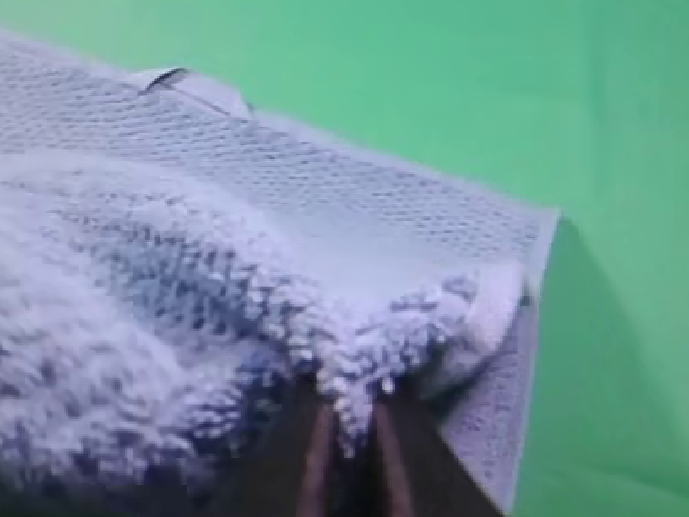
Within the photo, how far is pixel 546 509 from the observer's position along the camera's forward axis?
0.359 m

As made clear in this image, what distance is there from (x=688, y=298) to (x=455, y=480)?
1.114ft

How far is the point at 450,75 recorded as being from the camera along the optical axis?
17.76 inches

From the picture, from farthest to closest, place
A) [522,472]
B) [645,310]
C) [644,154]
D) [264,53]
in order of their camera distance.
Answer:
[264,53]
[644,154]
[645,310]
[522,472]

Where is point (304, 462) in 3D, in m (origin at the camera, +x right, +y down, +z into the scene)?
(-0.004, 0.022, 0.092)

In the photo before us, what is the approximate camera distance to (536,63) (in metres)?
0.453

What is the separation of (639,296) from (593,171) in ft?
0.227

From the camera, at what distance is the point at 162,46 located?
465mm

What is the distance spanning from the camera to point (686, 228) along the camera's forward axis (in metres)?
0.409

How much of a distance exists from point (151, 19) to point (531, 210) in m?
0.243

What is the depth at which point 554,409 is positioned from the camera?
37.6 centimetres

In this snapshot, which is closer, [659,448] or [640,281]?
[659,448]

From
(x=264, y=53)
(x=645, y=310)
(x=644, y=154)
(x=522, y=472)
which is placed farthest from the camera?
(x=264, y=53)

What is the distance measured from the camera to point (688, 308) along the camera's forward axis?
39.3 cm

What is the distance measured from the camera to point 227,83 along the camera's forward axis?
0.446 meters

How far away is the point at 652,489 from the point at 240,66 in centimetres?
29.3

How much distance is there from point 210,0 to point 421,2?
12.3 cm

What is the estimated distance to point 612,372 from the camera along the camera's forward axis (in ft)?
1.252

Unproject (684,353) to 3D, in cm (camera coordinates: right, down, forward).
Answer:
(15.4, 4.3, 38.4)

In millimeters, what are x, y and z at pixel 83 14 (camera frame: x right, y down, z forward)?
(-152, -142, 478)

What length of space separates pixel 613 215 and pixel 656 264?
0.031 metres

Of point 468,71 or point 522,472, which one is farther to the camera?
point 468,71
